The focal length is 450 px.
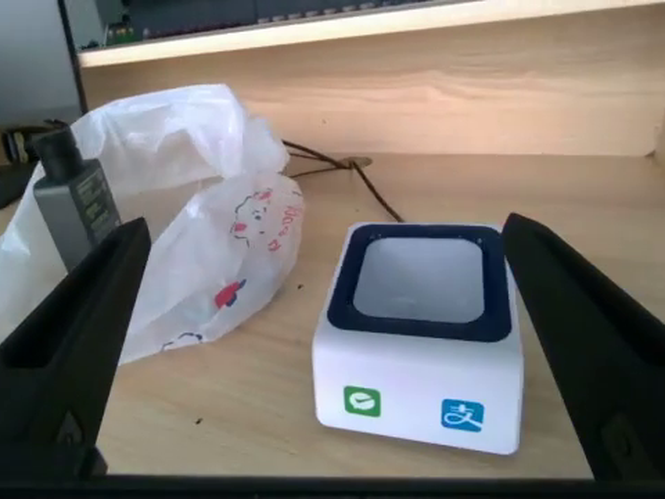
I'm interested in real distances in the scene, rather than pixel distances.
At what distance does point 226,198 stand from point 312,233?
0.432ft

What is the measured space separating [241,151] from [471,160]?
28.0 centimetres

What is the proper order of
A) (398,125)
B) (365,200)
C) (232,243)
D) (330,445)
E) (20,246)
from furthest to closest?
(398,125) > (365,200) > (20,246) > (232,243) > (330,445)

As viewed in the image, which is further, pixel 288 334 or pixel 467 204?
pixel 467 204

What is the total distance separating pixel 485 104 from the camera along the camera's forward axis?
1.819 ft

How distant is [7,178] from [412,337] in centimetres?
78.8

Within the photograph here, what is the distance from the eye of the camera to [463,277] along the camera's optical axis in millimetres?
225

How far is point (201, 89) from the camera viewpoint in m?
0.43

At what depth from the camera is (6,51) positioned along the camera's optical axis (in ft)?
1.94

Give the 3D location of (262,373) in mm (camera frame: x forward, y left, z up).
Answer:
(275, 43, -76)

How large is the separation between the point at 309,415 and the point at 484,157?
16.08 inches

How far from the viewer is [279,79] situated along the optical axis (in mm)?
630

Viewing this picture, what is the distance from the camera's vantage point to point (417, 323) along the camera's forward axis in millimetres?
205

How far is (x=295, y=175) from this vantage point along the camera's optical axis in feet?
1.87

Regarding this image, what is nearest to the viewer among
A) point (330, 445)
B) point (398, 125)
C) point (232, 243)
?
point (330, 445)

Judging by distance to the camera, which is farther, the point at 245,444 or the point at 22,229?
the point at 22,229

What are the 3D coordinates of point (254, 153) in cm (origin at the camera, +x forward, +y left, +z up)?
(40.1, 7.1, 8.6)

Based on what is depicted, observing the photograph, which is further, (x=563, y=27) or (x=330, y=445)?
(x=563, y=27)

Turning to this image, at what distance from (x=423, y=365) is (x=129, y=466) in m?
0.16

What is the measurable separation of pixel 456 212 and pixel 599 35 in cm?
24.4

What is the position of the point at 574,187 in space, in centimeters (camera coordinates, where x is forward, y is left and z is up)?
(45.4, -23.1, 5.9)

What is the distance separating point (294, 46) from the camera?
59.7 cm

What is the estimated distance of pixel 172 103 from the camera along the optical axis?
1.457ft
